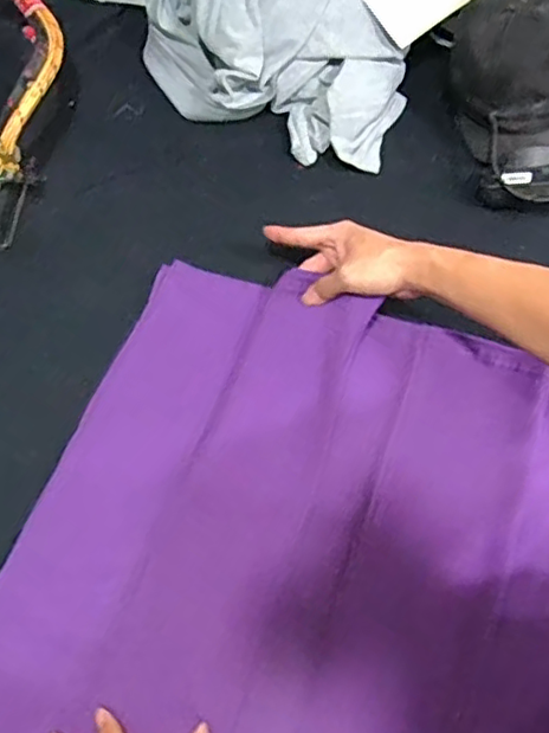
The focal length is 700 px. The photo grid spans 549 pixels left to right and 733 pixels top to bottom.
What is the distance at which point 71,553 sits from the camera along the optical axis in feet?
2.037

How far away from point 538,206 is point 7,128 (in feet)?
1.861

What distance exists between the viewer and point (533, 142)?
0.740 meters

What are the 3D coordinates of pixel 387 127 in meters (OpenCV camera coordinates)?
(0.133, -0.282, 0.802)

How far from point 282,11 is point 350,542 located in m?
0.573

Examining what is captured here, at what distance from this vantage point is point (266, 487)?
2.097ft

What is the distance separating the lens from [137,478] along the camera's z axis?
64.9cm

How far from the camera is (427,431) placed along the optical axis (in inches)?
25.52

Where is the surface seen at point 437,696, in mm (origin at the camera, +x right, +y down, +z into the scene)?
(130, 262, 582)

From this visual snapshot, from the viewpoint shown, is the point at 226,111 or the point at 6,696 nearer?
the point at 6,696

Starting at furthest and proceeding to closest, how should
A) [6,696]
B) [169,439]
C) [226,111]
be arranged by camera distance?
1. [226,111]
2. [169,439]
3. [6,696]

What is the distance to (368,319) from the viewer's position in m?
0.680

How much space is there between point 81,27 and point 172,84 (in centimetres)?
17.2

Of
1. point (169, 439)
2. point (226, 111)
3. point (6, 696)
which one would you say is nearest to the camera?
point (6, 696)

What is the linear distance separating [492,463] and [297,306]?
23.3 centimetres

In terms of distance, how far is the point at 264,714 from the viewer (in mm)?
576

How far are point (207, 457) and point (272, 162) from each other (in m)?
0.376

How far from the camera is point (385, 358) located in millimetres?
671

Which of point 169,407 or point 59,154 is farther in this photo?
point 59,154

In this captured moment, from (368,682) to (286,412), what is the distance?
23.1 cm

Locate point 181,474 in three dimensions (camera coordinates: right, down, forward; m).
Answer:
(-0.084, 0.096, 0.648)

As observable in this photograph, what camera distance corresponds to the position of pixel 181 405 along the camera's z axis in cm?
67.1

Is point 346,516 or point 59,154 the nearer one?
point 346,516
